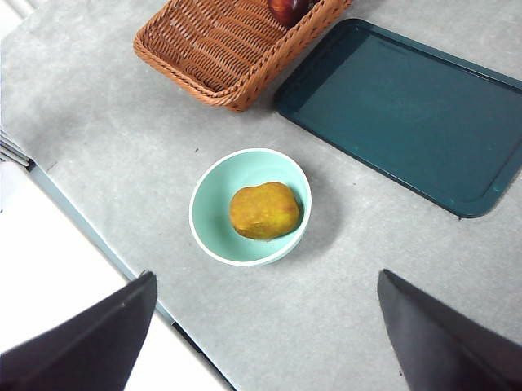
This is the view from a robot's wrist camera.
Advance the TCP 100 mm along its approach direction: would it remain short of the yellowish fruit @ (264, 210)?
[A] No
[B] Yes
[B]
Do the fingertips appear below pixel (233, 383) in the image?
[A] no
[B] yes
[A]
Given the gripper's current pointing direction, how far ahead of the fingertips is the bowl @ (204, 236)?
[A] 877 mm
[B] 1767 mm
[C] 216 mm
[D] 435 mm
[C]
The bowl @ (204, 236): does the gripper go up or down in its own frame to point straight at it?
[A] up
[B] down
[B]
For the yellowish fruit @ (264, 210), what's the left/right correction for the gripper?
Left 3 mm.
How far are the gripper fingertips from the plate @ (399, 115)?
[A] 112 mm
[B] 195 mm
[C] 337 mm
[C]
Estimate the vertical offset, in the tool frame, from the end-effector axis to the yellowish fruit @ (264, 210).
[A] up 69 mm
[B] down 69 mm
[B]
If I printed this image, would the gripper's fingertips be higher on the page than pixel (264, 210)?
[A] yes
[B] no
[B]
